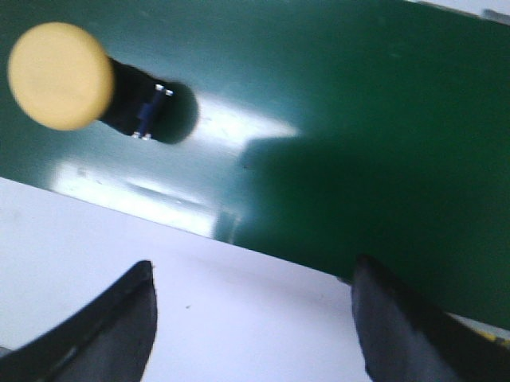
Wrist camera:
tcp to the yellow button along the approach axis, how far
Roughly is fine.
5 cm.

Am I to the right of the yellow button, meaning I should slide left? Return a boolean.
True

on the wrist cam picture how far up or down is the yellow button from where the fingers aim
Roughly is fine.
Up: 6 cm.

